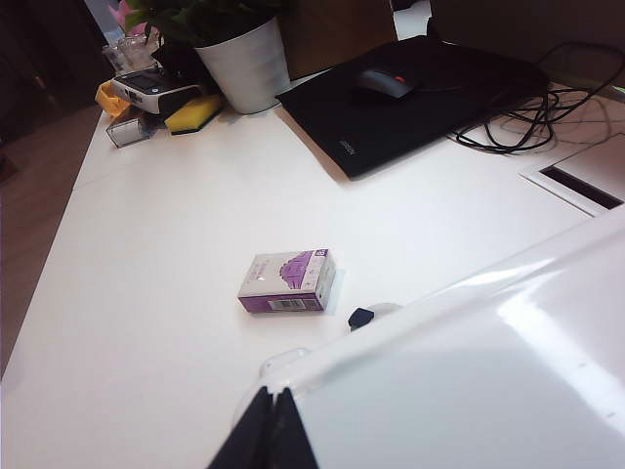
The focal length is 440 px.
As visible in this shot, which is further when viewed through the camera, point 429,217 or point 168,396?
point 429,217

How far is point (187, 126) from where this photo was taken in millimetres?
863

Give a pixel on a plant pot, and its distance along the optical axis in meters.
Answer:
(244, 63), 0.788 meters

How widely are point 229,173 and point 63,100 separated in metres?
4.489

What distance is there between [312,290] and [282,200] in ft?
0.692

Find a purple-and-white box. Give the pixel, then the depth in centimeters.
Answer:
(287, 281), 38.2 centimeters

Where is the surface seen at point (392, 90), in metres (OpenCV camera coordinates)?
(0.104, -0.200, 0.623)

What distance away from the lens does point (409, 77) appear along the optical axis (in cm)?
65.3

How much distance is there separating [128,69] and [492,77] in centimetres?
92.7

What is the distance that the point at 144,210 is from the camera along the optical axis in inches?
25.58

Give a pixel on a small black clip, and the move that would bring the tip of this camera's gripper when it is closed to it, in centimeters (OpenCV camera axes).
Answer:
(359, 317), offset (4.1, 2.7, 24.6)

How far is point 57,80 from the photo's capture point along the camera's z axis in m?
4.211

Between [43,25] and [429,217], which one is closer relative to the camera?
[429,217]

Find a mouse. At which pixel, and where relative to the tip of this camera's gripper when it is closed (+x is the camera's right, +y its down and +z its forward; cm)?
[386, 84], offset (10.6, -24.8, 53.6)

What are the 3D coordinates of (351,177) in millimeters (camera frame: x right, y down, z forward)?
(41, -68, 544)

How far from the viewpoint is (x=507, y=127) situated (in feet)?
1.720

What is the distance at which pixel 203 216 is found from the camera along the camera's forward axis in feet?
1.912

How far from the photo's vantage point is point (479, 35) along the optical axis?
0.671 m

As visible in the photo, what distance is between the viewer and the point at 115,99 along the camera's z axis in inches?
42.61

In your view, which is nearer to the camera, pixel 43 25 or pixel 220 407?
pixel 220 407

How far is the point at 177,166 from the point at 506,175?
52.1 cm
